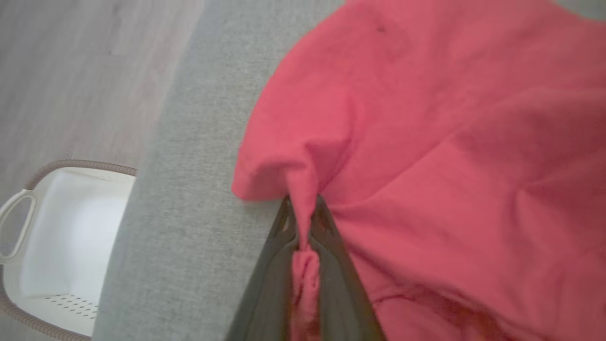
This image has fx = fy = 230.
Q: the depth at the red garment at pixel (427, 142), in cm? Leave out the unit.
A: 10.9
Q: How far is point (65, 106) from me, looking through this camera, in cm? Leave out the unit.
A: 58.1
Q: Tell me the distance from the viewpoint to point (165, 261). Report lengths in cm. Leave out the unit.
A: 11.1
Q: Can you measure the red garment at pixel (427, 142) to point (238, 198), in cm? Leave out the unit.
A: 9.4
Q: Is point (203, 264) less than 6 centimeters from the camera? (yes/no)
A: no
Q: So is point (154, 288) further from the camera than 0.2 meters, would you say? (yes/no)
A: no
